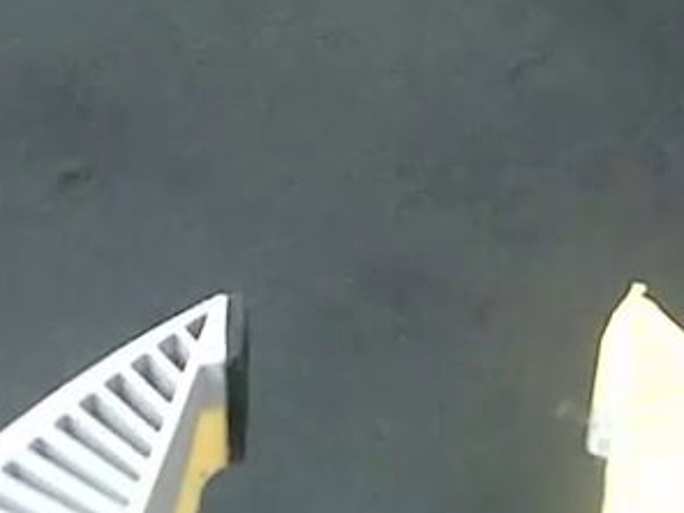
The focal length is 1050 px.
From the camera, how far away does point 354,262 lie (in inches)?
8.83

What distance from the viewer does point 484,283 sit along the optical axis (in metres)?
0.223

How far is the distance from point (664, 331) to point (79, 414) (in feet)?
0.212

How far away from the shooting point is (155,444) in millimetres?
103

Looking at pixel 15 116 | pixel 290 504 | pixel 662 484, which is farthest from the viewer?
pixel 15 116

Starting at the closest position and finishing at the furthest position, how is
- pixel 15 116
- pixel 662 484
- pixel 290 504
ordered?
1. pixel 662 484
2. pixel 290 504
3. pixel 15 116

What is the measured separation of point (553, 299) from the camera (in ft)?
0.728

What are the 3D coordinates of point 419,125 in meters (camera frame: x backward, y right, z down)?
(-0.236, 0.017, -0.029)

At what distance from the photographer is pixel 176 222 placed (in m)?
0.227

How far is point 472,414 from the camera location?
0.214 metres

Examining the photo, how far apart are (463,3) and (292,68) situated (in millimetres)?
44

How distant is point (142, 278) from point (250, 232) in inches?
0.99

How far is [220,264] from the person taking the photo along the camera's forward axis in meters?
0.224

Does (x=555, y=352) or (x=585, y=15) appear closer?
(x=555, y=352)

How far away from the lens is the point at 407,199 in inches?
9.04

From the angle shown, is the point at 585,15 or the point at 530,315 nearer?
the point at 530,315

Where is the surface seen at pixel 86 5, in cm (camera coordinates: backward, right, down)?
(-24.7, -6.2, -6.0)

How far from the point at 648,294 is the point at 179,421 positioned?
0.141m

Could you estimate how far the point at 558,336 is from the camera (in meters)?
0.219

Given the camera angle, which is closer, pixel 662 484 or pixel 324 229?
pixel 662 484

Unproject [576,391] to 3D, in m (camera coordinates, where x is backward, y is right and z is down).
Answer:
(-0.215, 0.046, 0.026)

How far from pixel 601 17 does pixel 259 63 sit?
0.081 metres

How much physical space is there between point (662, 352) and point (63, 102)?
0.162m
